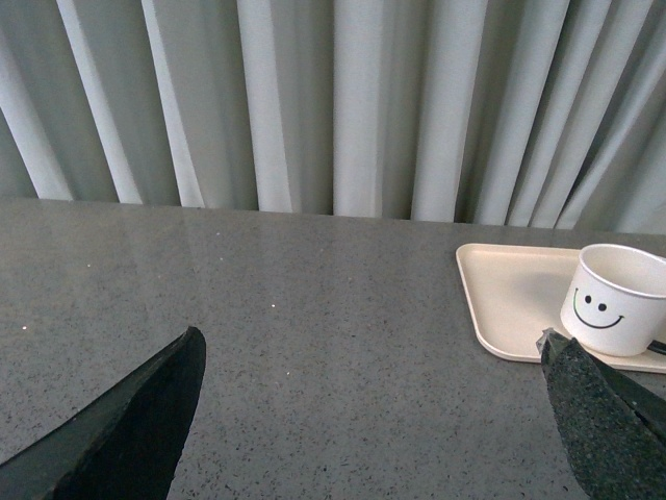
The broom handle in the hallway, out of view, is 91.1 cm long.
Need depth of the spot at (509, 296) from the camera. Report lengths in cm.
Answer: 51.0 centimetres
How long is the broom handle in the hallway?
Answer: The broom handle is 91.1 cm long.
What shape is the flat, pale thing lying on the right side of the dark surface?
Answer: Rectangular with rounded corners
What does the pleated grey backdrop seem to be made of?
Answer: Fabric
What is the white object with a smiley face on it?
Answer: It's a mug.
